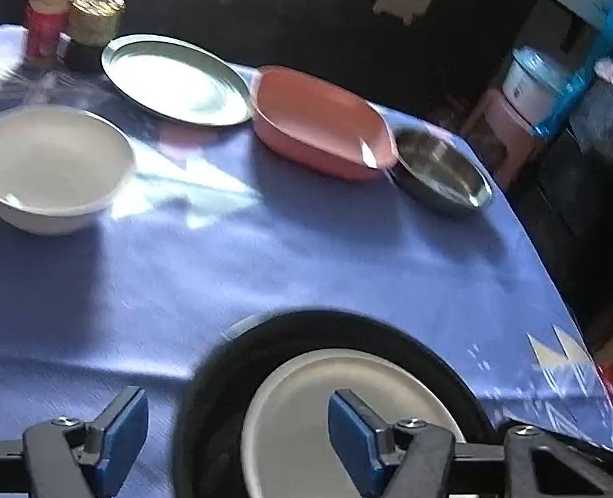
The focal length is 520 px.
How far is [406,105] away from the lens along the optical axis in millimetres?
1694

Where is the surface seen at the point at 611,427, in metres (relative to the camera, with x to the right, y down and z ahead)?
(0.270, 0.146, 0.373)

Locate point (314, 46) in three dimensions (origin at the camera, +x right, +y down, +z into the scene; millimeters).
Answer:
(37, -629, 1528)

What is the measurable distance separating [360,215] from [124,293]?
217 mm

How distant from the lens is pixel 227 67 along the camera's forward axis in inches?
19.82

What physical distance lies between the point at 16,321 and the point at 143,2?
1362 millimetres

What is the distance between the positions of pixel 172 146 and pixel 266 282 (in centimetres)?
14.3

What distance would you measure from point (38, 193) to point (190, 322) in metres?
0.13

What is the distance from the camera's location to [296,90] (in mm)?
501

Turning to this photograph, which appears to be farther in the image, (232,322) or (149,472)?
(232,322)

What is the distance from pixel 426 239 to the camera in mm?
445

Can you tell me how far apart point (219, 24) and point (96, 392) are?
142.1cm

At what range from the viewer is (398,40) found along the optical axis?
4.959 ft

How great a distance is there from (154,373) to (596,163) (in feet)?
2.98

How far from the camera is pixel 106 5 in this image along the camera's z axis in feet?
1.31

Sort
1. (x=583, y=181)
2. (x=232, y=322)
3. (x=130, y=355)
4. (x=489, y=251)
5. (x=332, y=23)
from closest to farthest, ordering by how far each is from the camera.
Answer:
(x=130, y=355)
(x=232, y=322)
(x=489, y=251)
(x=583, y=181)
(x=332, y=23)

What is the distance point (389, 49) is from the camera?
153.6cm

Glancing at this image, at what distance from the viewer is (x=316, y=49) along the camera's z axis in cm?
153.8

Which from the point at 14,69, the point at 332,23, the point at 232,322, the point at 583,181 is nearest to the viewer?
the point at 232,322

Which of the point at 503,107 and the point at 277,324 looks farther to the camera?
the point at 503,107

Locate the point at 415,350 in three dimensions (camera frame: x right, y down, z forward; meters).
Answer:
(0.059, 0.053, 0.270)

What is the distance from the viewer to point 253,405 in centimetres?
20.1

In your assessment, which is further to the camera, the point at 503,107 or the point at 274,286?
the point at 503,107
